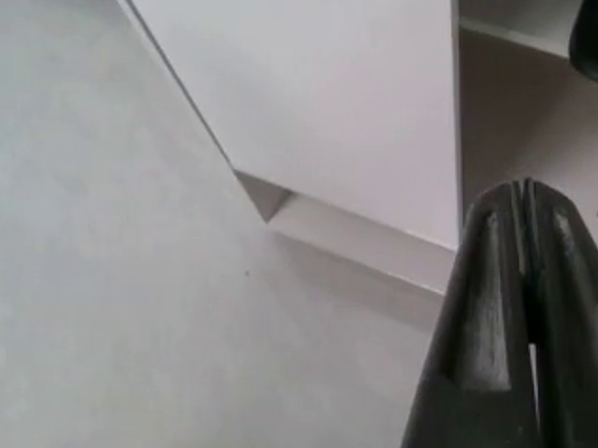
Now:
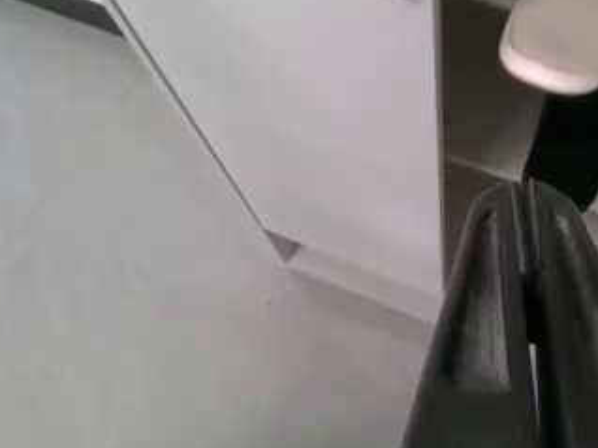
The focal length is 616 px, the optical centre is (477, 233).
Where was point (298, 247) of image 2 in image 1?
[285, 199]
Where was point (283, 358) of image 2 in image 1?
[260, 340]
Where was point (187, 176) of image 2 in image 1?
[155, 130]
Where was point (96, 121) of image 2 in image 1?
[55, 73]
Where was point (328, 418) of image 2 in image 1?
[314, 414]
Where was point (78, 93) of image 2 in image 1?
[36, 44]
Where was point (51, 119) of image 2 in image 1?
[3, 72]
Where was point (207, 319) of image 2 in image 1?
[170, 293]
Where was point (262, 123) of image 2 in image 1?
out of view
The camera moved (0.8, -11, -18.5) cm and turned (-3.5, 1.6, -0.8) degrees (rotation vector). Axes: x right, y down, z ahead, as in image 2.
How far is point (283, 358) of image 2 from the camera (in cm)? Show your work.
Same point in image 1: (260, 340)
Lens distortion: small
With the camera's turn undone = (260, 340) rotated by (3.5, -1.6, 0.8) degrees = (241, 299)
Disparity in y = 299 - 358 = -59 px
Pixels from centre = 299 - 233 = 66 px
Depth = (focal length · move down - pixels from centre · move ahead) / disparity = (616 · (-11) - 66 · (-18.5)) / (-59) = (-6776 - (-1221)) / (-59) = -5555 / (-59) = 94.2 cm
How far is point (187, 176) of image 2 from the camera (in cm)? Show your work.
Same point in image 1: (155, 130)
Lens distortion: small
With the camera's turn undone = (155, 130) rotated by (3.5, -1.6, 0.8) degrees = (130, 84)
Disparity in y = 84 - 176 = -92 px
Pixels from centre = 84 - 233 = -149 px
Depth = (focal length · move down - pixels from centre · move ahead) / disparity = (616 · (-11) - (-149) · (-18.5)) / (-92) = (-6776 - 2756.5) / (-92) = -9532.5 / (-92) = 103.6 cm
